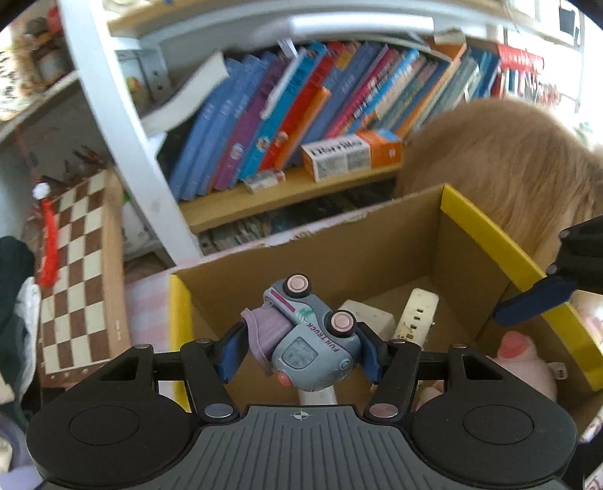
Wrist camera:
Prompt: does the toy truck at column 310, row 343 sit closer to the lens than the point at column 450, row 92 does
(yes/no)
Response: yes

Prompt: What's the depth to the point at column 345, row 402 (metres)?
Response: 0.215

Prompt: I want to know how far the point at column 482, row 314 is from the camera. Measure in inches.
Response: 8.2

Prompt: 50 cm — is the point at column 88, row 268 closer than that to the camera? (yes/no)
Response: yes

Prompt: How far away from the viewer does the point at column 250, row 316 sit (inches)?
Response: 4.8

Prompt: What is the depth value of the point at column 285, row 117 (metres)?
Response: 0.362

